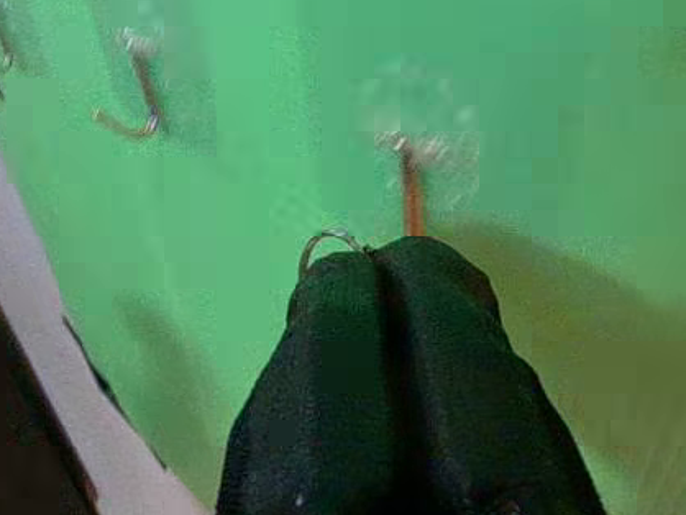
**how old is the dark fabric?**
Can't tell its age from the photo.

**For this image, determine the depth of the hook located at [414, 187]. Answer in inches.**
Somewhere near 4.3 inches.

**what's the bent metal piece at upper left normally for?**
hanging things up

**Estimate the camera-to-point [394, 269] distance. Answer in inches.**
3.6 inches, roughly.

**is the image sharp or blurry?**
blurry, with blocky compression

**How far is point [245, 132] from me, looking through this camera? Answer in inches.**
Somewhere near 5.4 inches.

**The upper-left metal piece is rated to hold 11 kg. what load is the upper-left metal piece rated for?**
It's rated for 11 kg.

